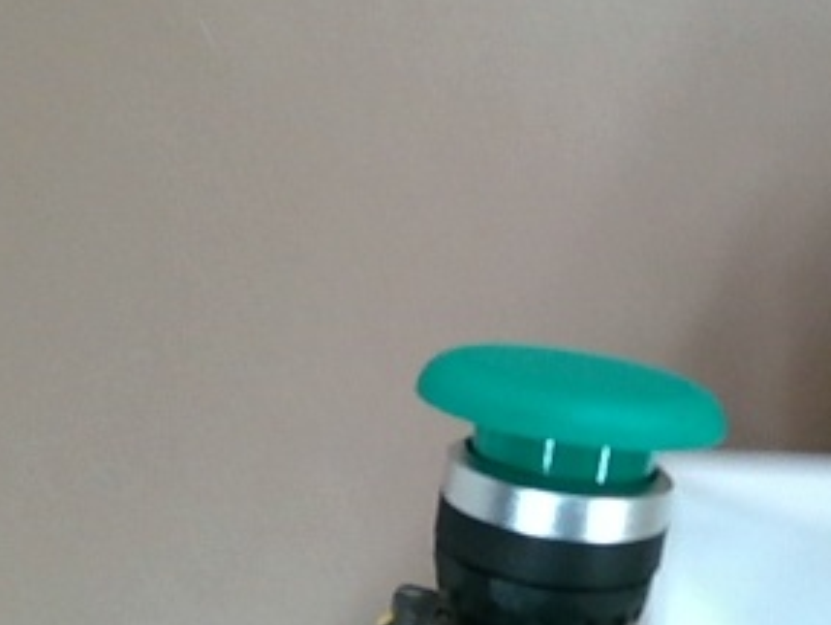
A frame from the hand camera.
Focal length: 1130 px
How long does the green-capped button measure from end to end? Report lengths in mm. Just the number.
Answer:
38
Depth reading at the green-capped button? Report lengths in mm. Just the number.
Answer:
136
